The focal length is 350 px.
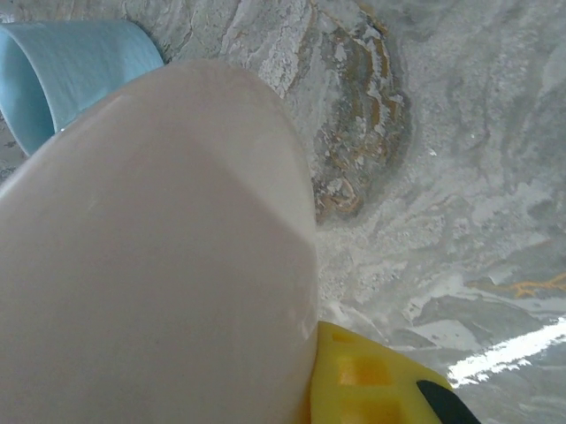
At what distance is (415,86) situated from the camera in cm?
15.9

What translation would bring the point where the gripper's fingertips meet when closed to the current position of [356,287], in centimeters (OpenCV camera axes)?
(4.5, 1.3, 12.8)

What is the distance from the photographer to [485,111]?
14.6 cm

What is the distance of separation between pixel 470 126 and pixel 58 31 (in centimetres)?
24.2

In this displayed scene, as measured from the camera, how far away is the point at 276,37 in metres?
0.19

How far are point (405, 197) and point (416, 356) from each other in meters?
0.10

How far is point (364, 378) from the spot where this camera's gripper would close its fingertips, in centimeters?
2.9

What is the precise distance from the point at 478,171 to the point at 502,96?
3.3cm

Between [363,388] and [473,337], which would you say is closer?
[363,388]

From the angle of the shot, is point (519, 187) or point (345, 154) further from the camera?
point (345, 154)

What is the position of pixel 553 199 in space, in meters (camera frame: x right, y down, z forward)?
(0.112, -0.006, 0.142)

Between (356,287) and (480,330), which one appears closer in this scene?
(480,330)

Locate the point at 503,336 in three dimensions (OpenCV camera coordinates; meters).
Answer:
(0.112, 0.063, 0.175)

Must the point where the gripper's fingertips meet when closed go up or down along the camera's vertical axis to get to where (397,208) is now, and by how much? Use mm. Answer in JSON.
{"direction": "up", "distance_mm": 37}

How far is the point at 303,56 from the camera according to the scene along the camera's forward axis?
0.613 ft

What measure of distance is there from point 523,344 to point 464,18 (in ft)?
0.51

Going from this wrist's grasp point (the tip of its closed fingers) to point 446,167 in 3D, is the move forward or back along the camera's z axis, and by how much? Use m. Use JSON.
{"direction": "forward", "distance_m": 0.070}

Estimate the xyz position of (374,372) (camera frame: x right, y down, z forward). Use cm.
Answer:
(1.8, 3.1, 6.7)

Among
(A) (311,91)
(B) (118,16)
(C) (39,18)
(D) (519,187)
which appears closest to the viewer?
(D) (519,187)

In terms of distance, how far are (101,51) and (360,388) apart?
0.811 ft

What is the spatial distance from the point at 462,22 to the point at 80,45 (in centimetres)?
21.5

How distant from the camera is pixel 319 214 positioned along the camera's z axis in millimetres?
218

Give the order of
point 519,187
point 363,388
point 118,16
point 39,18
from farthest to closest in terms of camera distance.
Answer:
point 39,18, point 118,16, point 519,187, point 363,388

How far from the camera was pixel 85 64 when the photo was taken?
211 mm

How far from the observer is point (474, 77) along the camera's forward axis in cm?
14.4

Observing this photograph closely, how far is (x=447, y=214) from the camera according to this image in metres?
0.17

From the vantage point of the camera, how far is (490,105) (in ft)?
0.47
